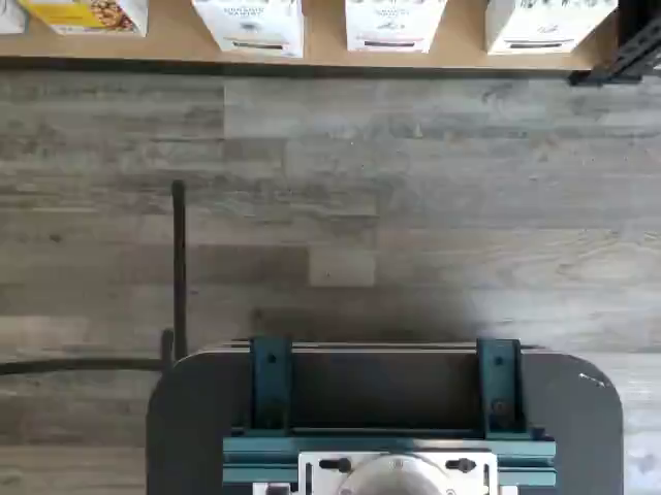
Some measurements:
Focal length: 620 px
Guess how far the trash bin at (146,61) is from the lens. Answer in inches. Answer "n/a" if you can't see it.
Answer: n/a
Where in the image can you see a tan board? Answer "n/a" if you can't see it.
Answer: (321,46)
